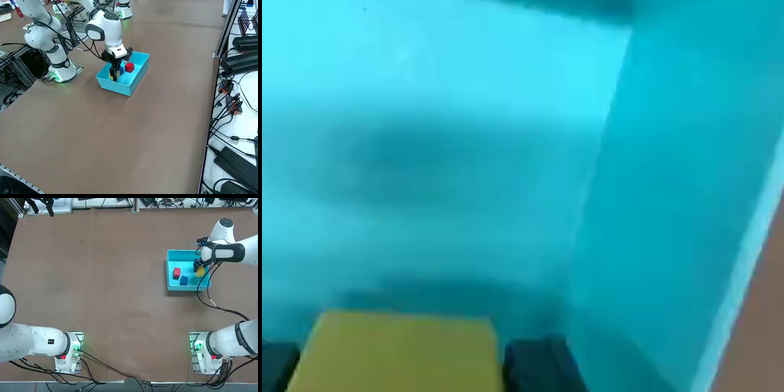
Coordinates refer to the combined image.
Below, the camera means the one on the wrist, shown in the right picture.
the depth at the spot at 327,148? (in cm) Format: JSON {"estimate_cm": 21.7}
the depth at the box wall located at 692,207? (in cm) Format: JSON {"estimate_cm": 16.4}
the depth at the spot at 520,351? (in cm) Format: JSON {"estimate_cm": 13.8}
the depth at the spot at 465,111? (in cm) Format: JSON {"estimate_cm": 22.0}
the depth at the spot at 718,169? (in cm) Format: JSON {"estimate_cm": 15.6}
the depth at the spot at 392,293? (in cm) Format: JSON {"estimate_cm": 23.6}
